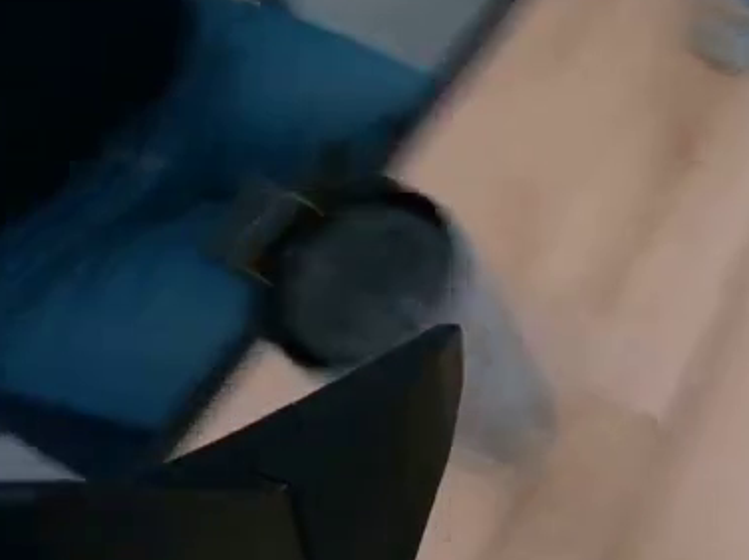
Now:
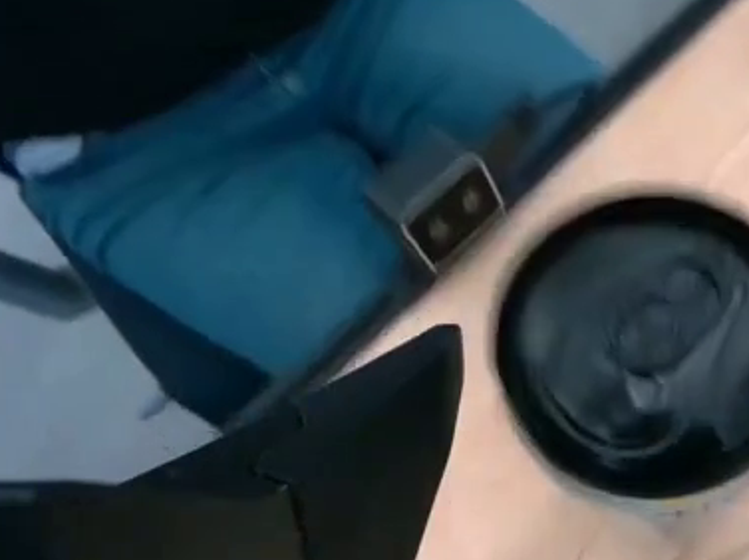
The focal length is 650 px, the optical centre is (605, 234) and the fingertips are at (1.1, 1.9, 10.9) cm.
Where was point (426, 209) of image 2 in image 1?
[266, 247]
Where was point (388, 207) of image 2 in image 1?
[226, 254]
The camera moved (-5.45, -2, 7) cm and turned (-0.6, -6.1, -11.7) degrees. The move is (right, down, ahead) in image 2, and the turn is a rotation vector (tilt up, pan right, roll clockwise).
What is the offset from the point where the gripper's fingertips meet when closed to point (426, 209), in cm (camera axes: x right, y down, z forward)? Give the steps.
In image 1: (266, 247)
Lens distortion: small
Corrected for the turn = (266, 247) rotated by (0.6, 6.1, 11.7) degrees = (354, 181)
Parallax in x = 354 − 426 = -72 px
Pixels from centre = 354 − 605 = -251 px
Depth = (focal length × move right − pixels from centre × move ahead) / parallax = (650 × (-5.45) − (-251) × 7) / (-72) = (-3542.5 − (-1757)) / (-72) = -1785.5 / (-72) = 24.8 cm
Right of the camera = (x − centre x) × depth / focal length = (426 − 605) × 24.8 / 650 = -6.8 cm
Down from the camera = (y − centre y) × depth / focal length = (209 − 234) × 24.8 / 650 = -1.0 cm
Offset = (right, down, depth) − fingertips = (-6.8, -1.0, 24.8) − (1.1, 1.9, 10.9) = (-7.9, -2.9, 13.9) cm
Between the fingers? no
